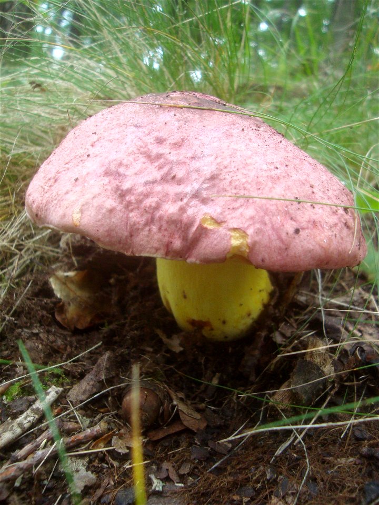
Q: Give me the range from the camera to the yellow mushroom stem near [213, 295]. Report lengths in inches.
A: 7.2
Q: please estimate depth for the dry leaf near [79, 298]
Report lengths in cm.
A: 20.9
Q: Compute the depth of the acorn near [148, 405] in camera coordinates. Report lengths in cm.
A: 16.3
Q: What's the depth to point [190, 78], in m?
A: 0.243
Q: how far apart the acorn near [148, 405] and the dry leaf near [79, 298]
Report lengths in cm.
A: 6.6
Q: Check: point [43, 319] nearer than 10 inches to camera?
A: Yep.
